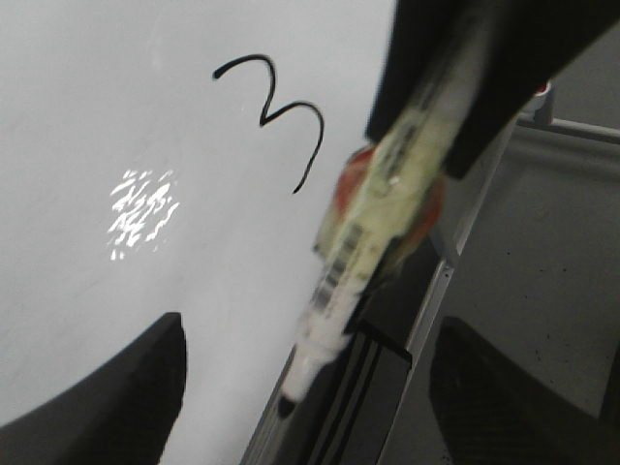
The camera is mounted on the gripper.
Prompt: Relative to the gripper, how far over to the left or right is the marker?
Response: 18 mm right

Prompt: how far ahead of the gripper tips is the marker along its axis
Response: 10 mm

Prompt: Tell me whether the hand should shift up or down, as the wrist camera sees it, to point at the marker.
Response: Up

